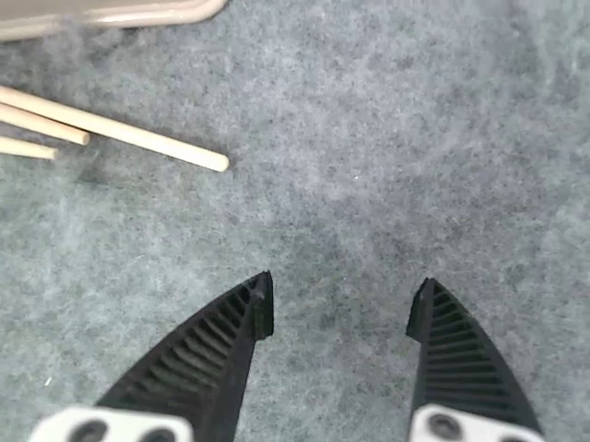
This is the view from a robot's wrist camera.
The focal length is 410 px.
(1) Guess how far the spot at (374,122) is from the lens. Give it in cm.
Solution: Around 14.5 centimeters.
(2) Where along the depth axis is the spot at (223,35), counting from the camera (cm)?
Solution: Roughly 14.9 centimeters from the viewpoint.
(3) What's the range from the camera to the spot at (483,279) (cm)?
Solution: Approximately 14.0 centimeters.
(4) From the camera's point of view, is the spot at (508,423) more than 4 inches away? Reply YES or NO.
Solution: NO.
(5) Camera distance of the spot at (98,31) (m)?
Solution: Roughly 0.147 meters from the viewpoint.
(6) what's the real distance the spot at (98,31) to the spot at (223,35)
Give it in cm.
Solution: 4.4 centimeters or so.
